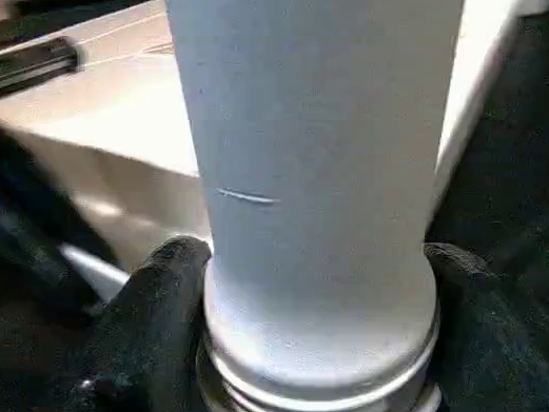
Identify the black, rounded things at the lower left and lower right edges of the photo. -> They appear to be the fingers of the gripper that carries the camera.
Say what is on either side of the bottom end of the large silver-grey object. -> Dark gripper fingers
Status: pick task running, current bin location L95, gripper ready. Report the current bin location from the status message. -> L95
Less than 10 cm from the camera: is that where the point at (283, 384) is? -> yes
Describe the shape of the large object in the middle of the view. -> It looks like a smooth upright cylinder with a rounded, ridged lower end.
